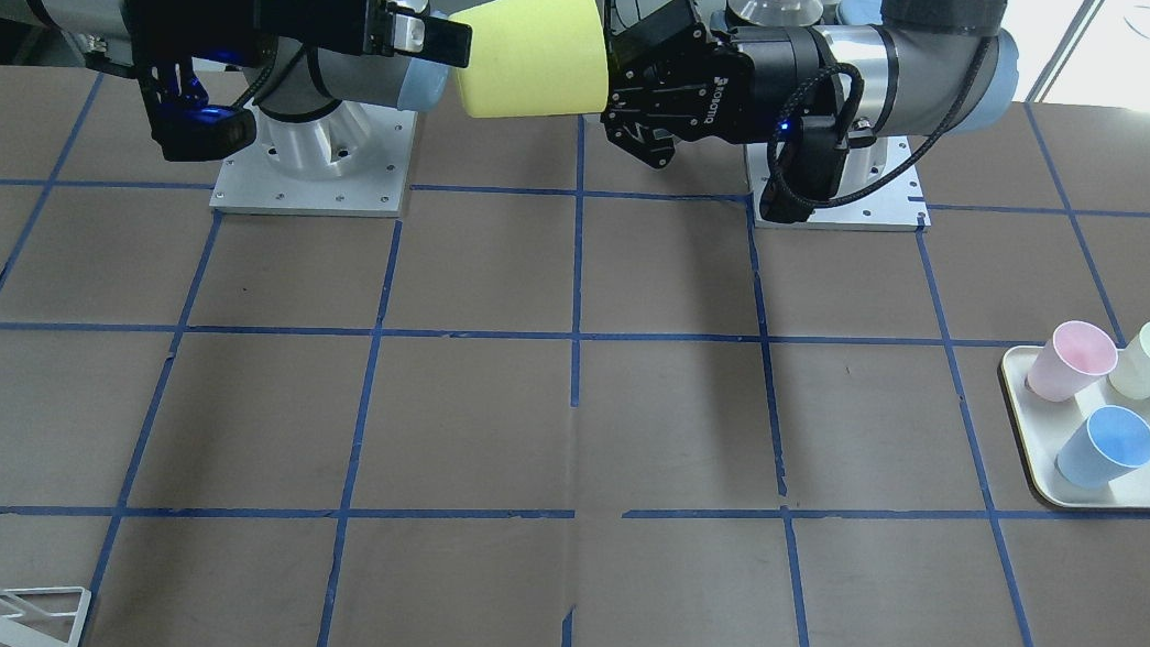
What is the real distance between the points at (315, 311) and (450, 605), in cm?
42.6
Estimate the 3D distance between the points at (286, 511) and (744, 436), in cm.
52.1
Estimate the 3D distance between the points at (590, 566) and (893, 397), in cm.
42.7
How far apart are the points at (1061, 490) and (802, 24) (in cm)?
62.3
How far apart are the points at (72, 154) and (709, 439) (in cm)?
98.7
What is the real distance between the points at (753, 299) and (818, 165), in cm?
53.1
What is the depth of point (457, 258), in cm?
102.9
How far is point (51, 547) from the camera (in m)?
0.805
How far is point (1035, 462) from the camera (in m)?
0.904
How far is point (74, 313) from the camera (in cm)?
94.8
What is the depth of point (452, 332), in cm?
96.0
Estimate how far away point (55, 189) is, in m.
1.047
